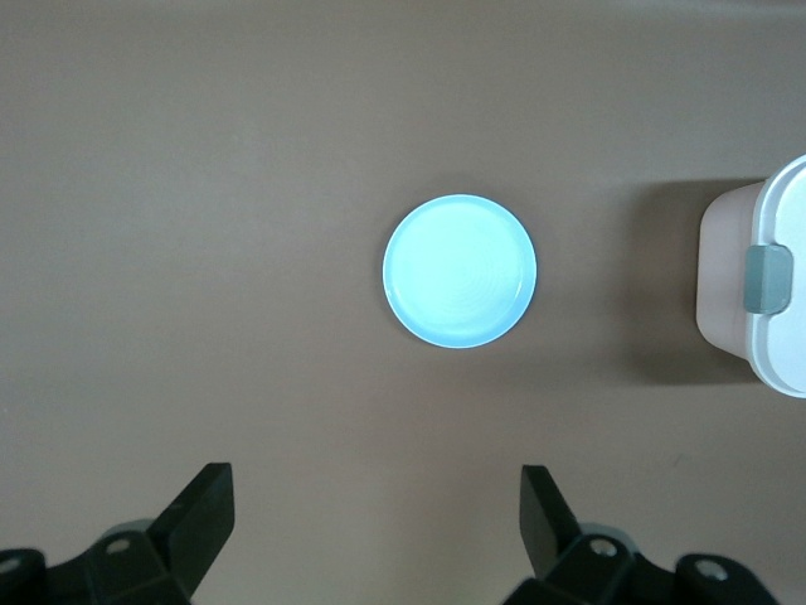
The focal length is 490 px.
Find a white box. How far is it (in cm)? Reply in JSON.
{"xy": [781, 295], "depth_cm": 45.4}
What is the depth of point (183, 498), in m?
0.127
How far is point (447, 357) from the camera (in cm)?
62.3
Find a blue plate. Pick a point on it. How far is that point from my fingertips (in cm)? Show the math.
Where the fingertips would meet: at (376, 492), depth ~ 16.4 cm
Blue plate: at (460, 271), depth ~ 60.5 cm
Forward = object depth - fingertip depth = 60.5 - 16.4 = 44.1 cm
Right of the fingertips ~ 7.6 cm
Down from the fingertips ~ -10.7 cm
Total distance = sqrt(forward**2 + right**2 + down**2) = sqrt(44.1**2 + 7.6**2 + (-10.7)**2) = 46.0 cm
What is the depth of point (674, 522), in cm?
65.2
